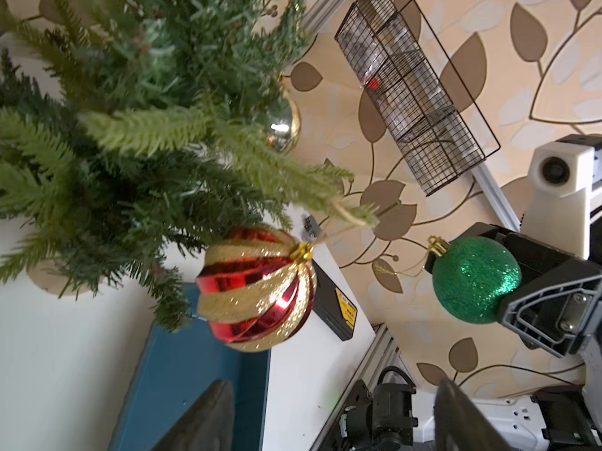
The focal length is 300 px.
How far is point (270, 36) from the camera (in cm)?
19.3
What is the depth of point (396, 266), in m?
0.810
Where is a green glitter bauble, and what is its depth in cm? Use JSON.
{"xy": [477, 271], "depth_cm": 19.9}
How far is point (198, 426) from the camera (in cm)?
7.3
